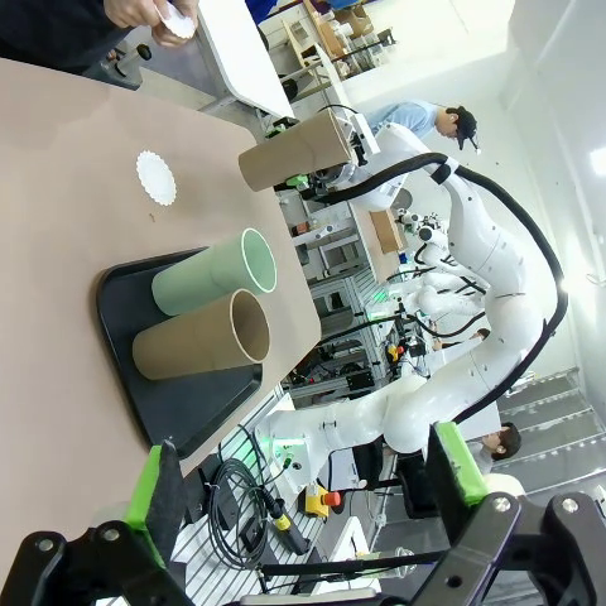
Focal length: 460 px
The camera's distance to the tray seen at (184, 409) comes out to 62.1 cm.
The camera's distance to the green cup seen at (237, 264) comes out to 55.6 cm.
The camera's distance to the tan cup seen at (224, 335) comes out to 48.7 cm.
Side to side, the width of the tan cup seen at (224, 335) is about 7.1 cm.
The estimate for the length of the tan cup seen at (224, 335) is 17.2 cm.
